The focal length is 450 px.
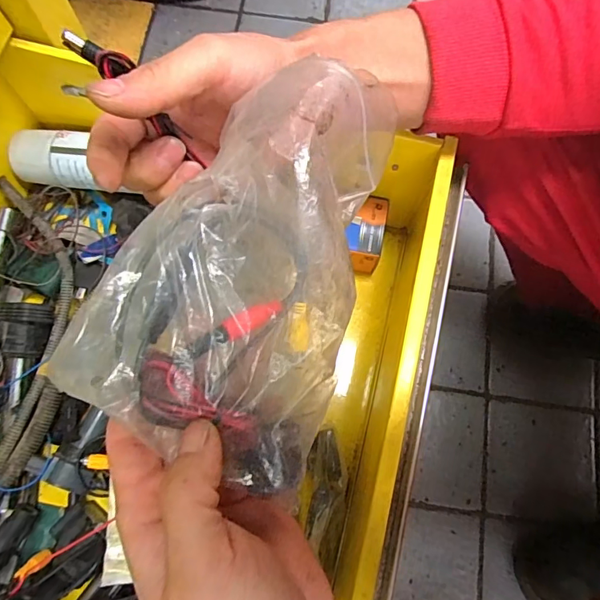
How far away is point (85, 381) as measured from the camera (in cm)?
18.0

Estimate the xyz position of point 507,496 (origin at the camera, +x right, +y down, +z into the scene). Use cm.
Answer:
(28.6, 27.0, 62.5)

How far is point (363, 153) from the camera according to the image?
25.2cm

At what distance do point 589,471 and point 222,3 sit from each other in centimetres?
98.0

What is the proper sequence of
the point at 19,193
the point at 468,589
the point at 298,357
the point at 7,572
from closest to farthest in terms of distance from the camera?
the point at 298,357 → the point at 7,572 → the point at 19,193 → the point at 468,589

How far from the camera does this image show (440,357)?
0.672 meters

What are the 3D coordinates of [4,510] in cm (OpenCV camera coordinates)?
(-25.2, 18.0, 38.8)

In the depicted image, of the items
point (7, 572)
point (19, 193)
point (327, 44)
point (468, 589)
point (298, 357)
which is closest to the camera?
point (298, 357)

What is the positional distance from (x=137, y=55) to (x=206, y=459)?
2.708 ft

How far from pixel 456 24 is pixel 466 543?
61.2 cm

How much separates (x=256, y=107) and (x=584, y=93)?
0.225 m

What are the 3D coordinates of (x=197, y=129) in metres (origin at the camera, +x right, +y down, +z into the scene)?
(-0.065, -0.108, 0.287)

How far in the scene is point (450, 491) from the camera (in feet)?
2.053

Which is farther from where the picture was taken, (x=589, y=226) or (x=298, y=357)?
(x=589, y=226)

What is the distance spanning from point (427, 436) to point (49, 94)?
604 millimetres

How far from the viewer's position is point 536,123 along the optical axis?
30.6 centimetres

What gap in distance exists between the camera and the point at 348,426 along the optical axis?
0.437 m

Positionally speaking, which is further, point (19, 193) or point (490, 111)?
point (19, 193)

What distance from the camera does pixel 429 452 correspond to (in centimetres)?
63.8

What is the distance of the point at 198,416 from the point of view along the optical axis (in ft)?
0.688

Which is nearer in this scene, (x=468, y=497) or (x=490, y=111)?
(x=490, y=111)

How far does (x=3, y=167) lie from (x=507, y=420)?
0.687 m

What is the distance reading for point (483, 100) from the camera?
0.971 feet
